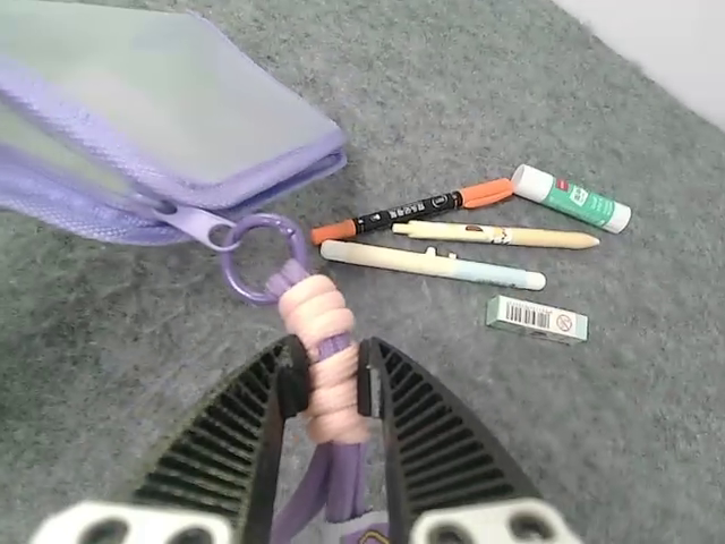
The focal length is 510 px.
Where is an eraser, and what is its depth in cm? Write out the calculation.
Position in the image: (536, 319)
Edges: (486, 308), (587, 329)
Span in pixels = sqrt((587 - 486)^2 + (329 - 308)^2) = 103 px
Physical span: about 6.1 cm
Depth = focal length * physical span / span in pixels = 510 * 6.1 / 103 = 30.2 cm
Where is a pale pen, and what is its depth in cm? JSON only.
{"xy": [436, 264], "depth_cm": 30.5}
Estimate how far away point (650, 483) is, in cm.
30.0
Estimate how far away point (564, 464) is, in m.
0.290
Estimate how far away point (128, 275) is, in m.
0.265
